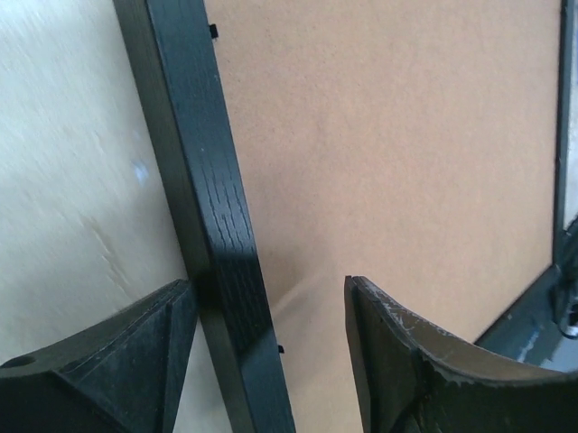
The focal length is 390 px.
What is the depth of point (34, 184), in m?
0.116
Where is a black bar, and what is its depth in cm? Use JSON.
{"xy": [165, 24], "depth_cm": 11.3}
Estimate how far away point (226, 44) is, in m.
0.148
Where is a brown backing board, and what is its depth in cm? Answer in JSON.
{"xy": [391, 95], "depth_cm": 21.5}
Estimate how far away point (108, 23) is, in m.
0.123
